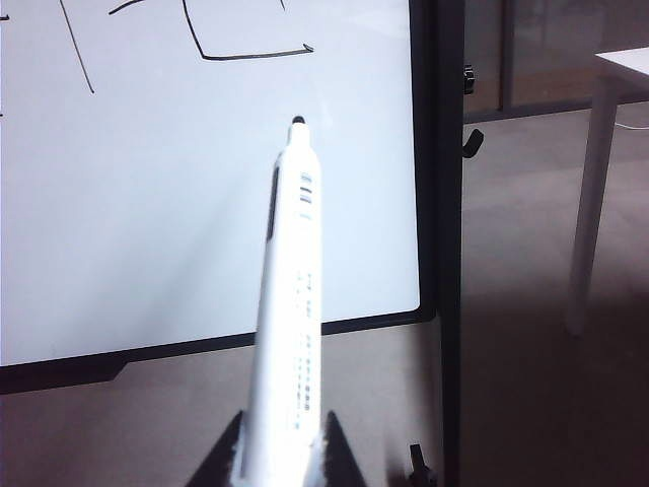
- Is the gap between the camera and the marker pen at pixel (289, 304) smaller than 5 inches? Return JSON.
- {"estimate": true}
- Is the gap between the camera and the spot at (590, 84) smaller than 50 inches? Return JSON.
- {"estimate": false}
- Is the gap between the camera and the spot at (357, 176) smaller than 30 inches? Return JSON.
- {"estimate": true}
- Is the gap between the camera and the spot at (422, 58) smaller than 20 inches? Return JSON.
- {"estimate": true}
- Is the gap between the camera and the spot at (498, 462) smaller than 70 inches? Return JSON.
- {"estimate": true}
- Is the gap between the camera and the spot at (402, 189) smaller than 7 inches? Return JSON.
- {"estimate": false}
